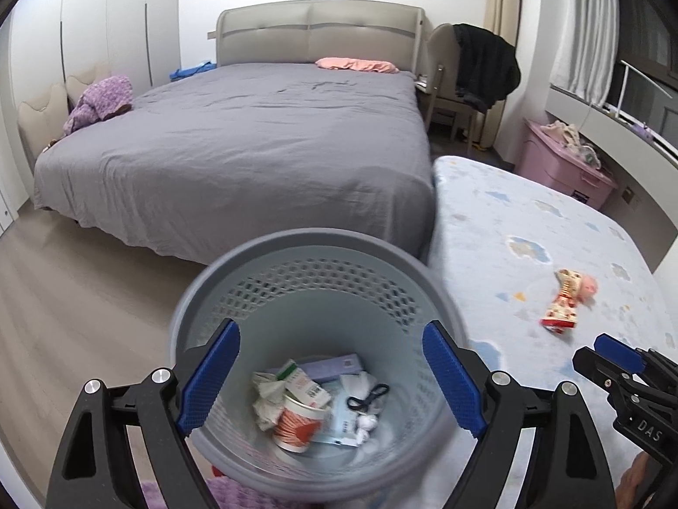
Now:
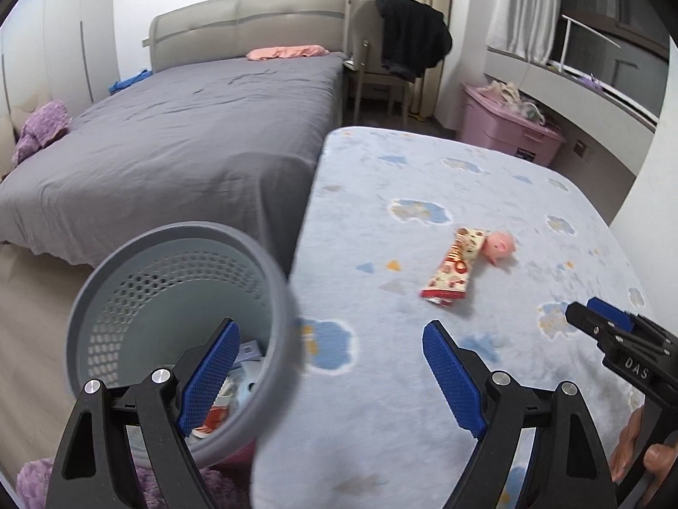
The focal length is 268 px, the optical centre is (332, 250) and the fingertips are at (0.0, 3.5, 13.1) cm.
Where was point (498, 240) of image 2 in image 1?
[589, 282]
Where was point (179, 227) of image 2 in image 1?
[324, 234]
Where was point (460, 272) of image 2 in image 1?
[571, 306]
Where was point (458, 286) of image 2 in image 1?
[572, 318]
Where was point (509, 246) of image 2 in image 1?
[595, 288]
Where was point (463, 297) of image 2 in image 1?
[572, 327]
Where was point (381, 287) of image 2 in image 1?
[515, 314]
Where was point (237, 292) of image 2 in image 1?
[365, 306]
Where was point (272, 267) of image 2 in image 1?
[440, 288]
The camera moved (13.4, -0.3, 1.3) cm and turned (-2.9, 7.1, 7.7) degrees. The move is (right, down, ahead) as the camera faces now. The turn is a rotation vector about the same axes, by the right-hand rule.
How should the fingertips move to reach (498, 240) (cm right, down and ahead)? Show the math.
Match in image 1: (589, 282)
Lens distortion: too large to triangulate
Estimated depth: about 27.1 cm
Right of the camera: about 19.5 cm
Down from the camera: about -1.2 cm
Offset = (right, down, depth) - fingertips = (19.5, -1.2, 27.1) - (0.0, 3.5, 13.1) = (19.5, -4.7, 14.0) cm
Between the fingers? no
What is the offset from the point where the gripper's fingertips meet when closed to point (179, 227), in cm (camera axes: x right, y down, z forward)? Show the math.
Match in image 1: (324, 234)
Lens distortion: too large to triangulate
Estimated depth: about 27.7 cm
Right of the camera: about -18.0 cm
Down from the camera: about -2.7 cm
Offset = (right, down, depth) - fingertips = (-18.0, -2.7, 27.7) - (0.0, 3.5, 13.1) = (-18.0, -6.2, 14.6) cm
Between the fingers? no
